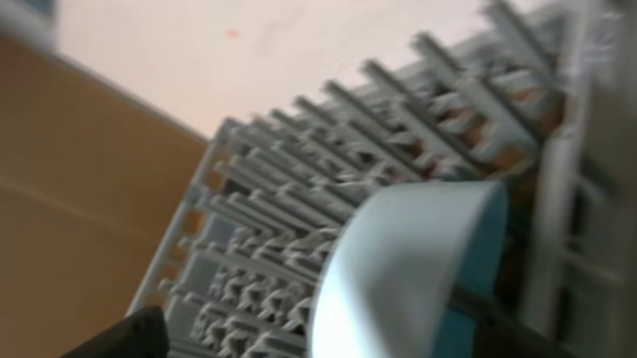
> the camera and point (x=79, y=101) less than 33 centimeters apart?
nope
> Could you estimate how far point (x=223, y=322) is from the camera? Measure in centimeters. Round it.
44 centimeters
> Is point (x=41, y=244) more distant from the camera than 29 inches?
nope
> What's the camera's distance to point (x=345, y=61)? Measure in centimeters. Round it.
41 centimeters
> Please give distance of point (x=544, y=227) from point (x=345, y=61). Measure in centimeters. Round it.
33 centimeters
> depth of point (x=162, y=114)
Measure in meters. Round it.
0.71 meters
